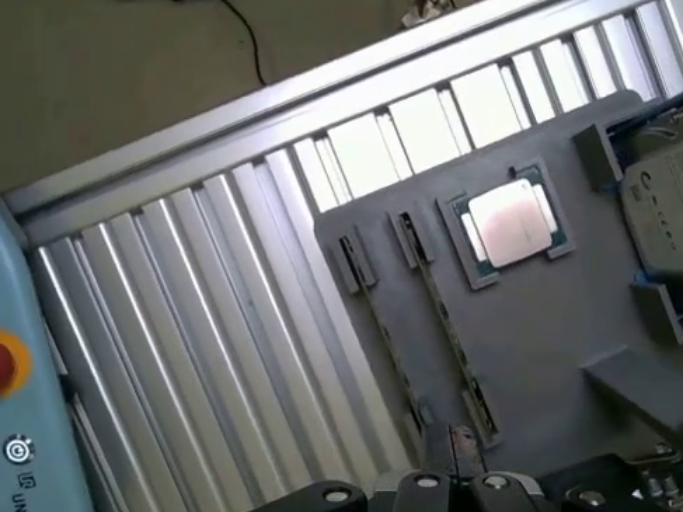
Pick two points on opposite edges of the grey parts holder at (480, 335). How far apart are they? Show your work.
Physical span ≈ 17.0 cm
Opposite edges: (376, 376), (638, 269)
Span in pixels = √((638 − 376)² + (376 − 269)²) = 283 px
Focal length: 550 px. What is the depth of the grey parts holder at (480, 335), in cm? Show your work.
Distance = focal length × physical span ÷ span in pixels = 550 × 17.0 ÷ 283 = 33.0 cm
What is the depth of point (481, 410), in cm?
31.2
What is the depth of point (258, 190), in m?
0.336
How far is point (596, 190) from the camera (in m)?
0.322
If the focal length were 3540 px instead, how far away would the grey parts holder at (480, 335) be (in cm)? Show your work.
Distance = focal length × physical span ÷ span in pixels = 3540 × 17.0 ÷ 283 = 212.7 cm
